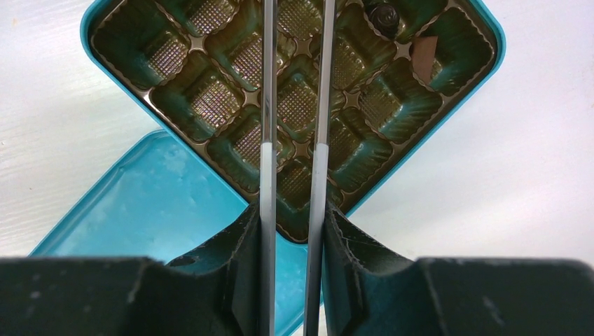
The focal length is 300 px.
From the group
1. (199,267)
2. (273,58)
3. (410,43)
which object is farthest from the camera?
(410,43)

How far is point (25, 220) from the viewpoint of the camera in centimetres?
22.2

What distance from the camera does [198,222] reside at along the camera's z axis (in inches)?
9.07

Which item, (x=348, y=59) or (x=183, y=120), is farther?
(x=348, y=59)

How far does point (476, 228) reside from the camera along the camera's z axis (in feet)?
0.826

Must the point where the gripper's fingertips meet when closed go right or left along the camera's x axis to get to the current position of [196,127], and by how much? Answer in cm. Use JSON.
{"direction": "left", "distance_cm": 6.4}

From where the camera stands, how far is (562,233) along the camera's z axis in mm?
259

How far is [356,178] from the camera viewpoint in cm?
19.5

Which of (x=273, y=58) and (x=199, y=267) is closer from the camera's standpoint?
(x=199, y=267)

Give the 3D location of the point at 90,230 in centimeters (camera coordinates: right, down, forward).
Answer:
(-15.4, 4.6, 22.5)

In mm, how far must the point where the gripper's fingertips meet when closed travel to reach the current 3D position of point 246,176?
60

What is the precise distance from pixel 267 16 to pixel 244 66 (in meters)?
0.101

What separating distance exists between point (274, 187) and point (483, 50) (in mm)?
162

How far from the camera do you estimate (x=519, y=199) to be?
25.2cm

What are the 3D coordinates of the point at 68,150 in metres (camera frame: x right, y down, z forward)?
(-0.166, -0.013, 0.219)

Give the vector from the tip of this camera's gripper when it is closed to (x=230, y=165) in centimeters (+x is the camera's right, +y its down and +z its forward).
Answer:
(-3.9, -1.9, 4.3)

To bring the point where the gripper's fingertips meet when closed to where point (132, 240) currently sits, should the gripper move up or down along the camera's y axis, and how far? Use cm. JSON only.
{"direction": "down", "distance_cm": 3.7}

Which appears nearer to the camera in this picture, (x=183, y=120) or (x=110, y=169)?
(x=183, y=120)

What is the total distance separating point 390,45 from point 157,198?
7.60 inches

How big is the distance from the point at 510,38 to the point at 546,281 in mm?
271

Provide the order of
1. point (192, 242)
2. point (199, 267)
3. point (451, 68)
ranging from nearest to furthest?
point (199, 267) < point (451, 68) < point (192, 242)

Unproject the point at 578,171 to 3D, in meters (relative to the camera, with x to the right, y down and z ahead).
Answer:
(0.239, 0.002, 0.253)

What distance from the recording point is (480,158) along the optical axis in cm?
24.5

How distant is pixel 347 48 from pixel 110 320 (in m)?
0.219

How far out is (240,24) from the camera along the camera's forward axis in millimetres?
205

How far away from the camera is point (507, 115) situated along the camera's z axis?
0.242 metres
